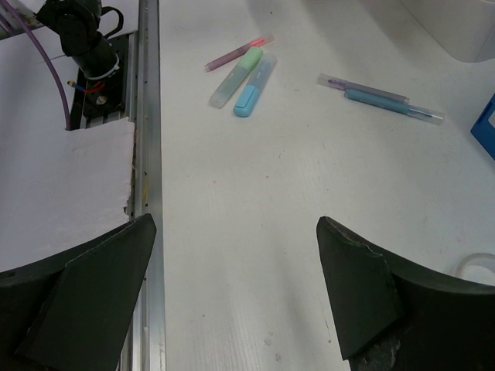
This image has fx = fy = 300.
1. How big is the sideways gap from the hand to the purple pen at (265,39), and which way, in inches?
1.3 to the right
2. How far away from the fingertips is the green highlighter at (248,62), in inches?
14.4
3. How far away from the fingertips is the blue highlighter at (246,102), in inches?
11.5
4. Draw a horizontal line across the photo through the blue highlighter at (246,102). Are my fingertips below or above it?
below
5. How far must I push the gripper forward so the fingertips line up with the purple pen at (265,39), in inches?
16.4
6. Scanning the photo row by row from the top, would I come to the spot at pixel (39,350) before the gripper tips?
no
